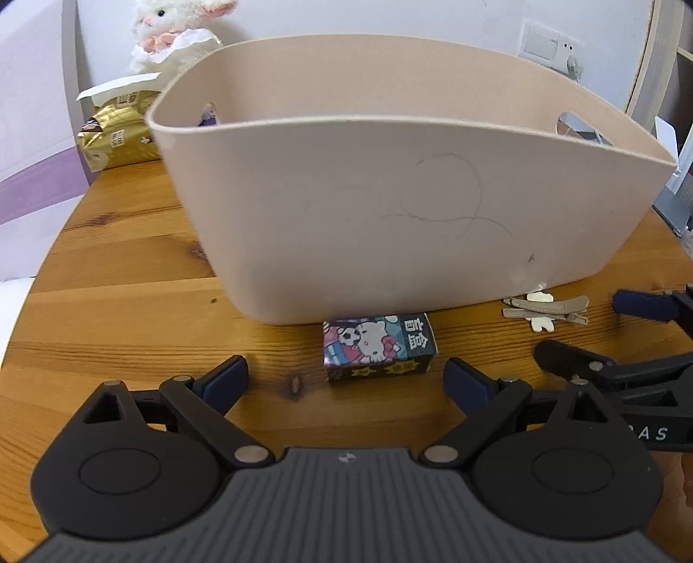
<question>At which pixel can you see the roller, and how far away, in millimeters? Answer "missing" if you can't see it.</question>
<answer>missing</answer>
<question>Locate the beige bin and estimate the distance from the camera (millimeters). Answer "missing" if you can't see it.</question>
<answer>390,208, 99 mm</answer>
